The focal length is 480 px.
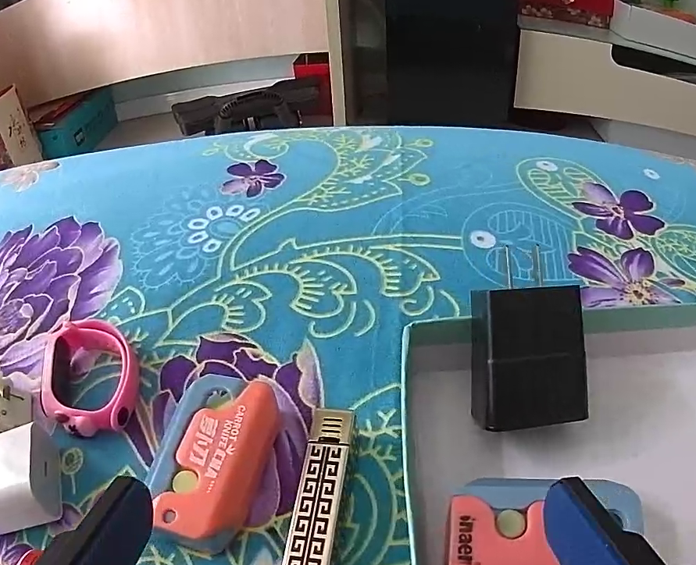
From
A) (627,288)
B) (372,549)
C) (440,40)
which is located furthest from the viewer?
(440,40)

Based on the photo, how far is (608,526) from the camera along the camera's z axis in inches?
3.02

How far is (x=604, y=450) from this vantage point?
0.165 meters

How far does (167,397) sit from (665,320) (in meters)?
0.234

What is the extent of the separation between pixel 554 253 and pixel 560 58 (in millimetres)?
1087

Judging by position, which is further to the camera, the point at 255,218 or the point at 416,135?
the point at 416,135

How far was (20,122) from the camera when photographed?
3.743 ft

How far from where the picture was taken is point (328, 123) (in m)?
1.340

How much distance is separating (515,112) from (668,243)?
1.137m

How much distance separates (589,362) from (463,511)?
104mm

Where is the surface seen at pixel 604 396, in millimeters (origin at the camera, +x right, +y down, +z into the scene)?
(113, 47, 185)

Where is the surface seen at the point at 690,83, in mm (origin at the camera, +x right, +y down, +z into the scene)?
(958, -604, 1022)

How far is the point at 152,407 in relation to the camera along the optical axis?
19.9 centimetres

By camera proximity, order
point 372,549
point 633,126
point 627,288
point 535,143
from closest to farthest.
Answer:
point 372,549
point 627,288
point 535,143
point 633,126

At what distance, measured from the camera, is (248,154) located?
34.4cm

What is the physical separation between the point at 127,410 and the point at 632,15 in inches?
56.84

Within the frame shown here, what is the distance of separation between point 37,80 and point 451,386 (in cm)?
173.2

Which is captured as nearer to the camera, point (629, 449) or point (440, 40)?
point (629, 449)

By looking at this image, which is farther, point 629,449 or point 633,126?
point 633,126

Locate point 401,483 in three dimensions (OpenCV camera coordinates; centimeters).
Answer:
(2.0, 7.5, 16.8)

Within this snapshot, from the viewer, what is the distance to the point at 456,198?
29.1 cm

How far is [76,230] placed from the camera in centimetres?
30.6

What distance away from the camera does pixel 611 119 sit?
3.993 feet
